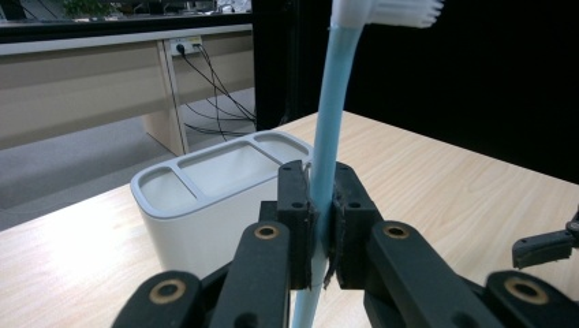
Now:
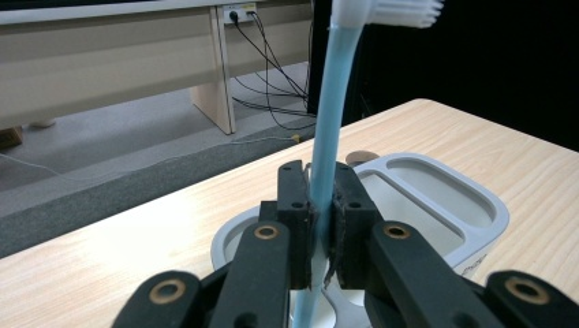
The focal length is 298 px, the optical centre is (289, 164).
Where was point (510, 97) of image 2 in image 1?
[415, 108]
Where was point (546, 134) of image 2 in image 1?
[444, 135]
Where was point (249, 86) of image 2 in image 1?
[200, 112]
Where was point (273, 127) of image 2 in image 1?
hidden
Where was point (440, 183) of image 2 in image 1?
[285, 147]
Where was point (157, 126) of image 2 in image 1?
[109, 156]
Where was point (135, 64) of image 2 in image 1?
[84, 96]
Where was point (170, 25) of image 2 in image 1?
[118, 58]
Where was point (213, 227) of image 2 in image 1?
hidden
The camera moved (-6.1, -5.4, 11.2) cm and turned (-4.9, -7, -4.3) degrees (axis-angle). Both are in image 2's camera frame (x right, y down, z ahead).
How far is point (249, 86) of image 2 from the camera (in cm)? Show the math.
Same point in image 1: (200, 112)
Lens distortion: small
Without the rotation = (200, 112) rotated by (4.9, 7, 4.3) degrees = (242, 82)
Disparity in x = 242 - 249 = -7 px, too small to triangulate
Depth ≈ 214.0 cm
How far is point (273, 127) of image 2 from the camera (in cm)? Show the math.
Same point in image 1: hidden, so can't triangulate
Depth ≈ 189.7 cm
